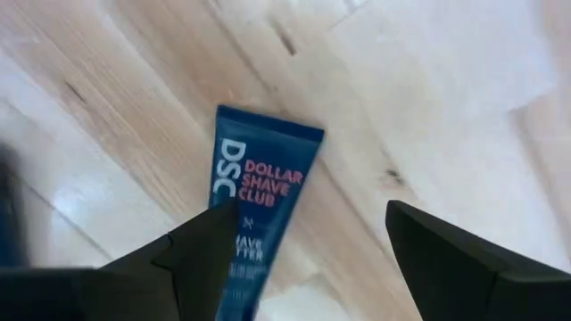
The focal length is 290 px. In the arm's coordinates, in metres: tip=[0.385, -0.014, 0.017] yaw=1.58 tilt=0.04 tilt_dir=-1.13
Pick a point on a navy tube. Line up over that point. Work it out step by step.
Navy tube: at (252, 207)
Where the gripper would land: (311, 180)
Error right in the image ≈ -0.025 m
Error up in the image ≈ -0.007 m
Image right, in the arm's axes = (cos(yaw), sin(yaw)) = (cos(1.58), sin(1.58)) = (-0.009, 1.000)
Image up, in the arm's axes = (-sin(yaw), cos(yaw)) = (-1.000, -0.009)
Move = error right * image right + error up * image up = -0.025 * (-0.009, 1.000) + (-0.007) * (-1.000, -0.009) = (0.007, -0.025) m
Target = tip + move = (0.385, -0.014) + (0.007, -0.025) = (0.392, -0.039) m
Distance to move = sqrt(0.007^2 + (-0.025)^2) = 0.026 m
Already lined up (within 0.02 m)? 0.026 >= 0.02, so no
